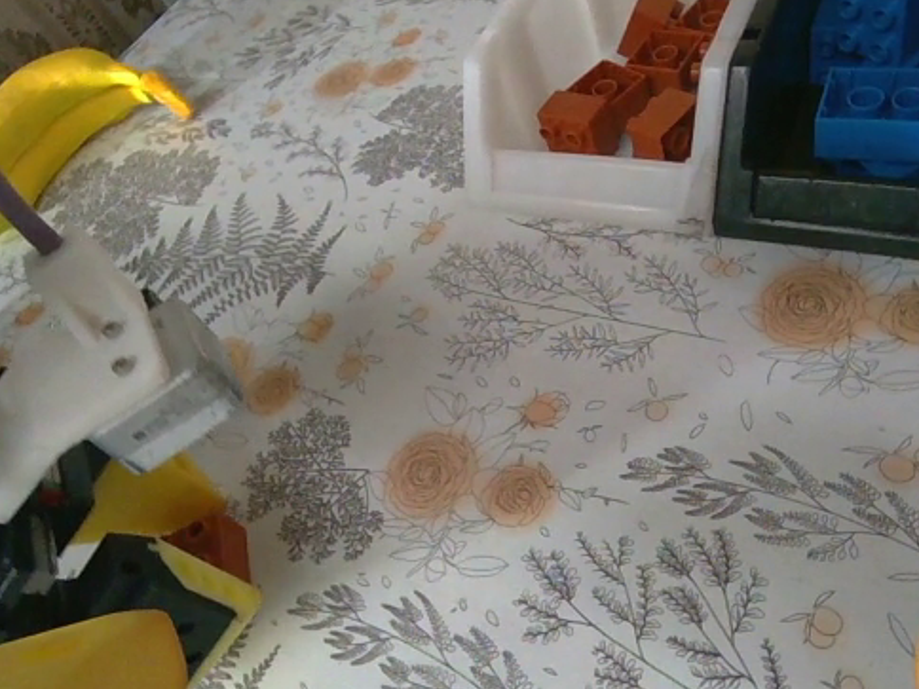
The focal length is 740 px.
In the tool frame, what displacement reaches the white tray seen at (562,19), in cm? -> 1.3 to the right, 7.1 up, 36.1 forward
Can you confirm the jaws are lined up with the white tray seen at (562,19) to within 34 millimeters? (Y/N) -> N
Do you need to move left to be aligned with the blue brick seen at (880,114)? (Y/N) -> N
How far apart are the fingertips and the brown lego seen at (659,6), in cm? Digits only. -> 38.3
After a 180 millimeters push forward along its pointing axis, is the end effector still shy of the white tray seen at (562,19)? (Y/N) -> Y
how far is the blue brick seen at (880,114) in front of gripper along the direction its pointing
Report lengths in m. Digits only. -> 0.224
